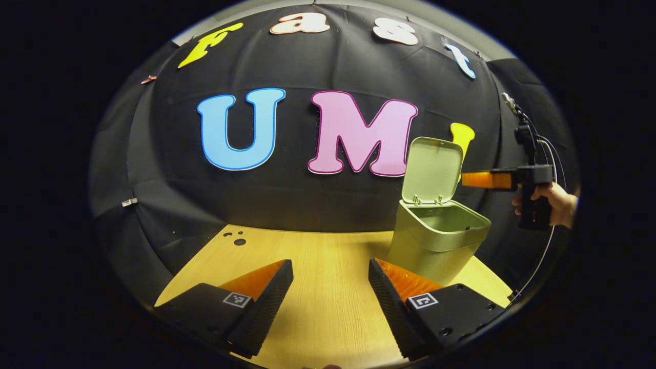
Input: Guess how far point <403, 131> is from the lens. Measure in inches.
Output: 19.1 inches.
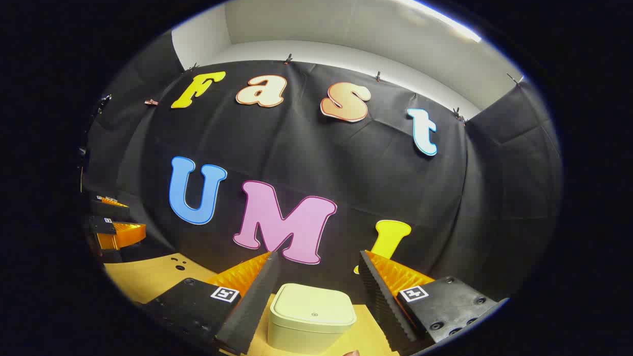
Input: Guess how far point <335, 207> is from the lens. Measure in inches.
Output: 22.1 inches.
